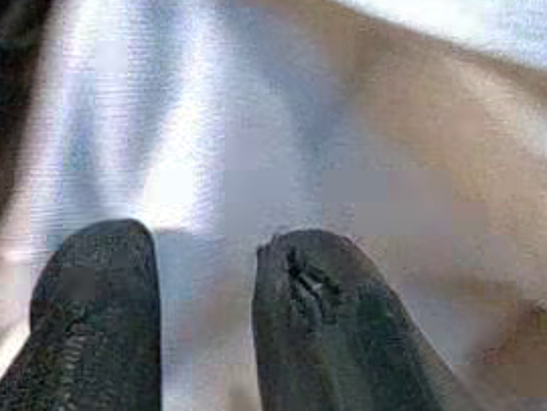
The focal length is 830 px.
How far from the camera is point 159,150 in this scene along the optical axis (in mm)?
112

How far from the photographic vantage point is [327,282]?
0.081m

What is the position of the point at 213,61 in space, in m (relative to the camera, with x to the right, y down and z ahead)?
(-0.008, -0.020, 0.113)

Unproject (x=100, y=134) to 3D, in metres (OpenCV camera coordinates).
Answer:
(-0.024, -0.010, 0.111)

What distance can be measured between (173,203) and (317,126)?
0.033m

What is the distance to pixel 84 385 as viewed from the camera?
65 mm

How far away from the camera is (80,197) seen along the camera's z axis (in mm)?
110

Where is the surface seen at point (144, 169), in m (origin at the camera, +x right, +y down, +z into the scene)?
(-0.018, -0.005, 0.112)

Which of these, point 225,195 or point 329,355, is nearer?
point 329,355

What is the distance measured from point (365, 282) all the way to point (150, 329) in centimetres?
2.1

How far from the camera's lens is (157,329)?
3.07 inches

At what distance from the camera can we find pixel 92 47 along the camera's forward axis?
0.112m

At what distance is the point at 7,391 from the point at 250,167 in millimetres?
57

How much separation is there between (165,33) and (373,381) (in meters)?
0.062

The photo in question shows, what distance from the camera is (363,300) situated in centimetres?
7.8

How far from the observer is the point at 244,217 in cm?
11.6

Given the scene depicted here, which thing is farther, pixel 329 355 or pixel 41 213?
pixel 41 213

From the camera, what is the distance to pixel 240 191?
0.116 metres

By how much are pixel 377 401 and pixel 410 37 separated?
0.244 feet
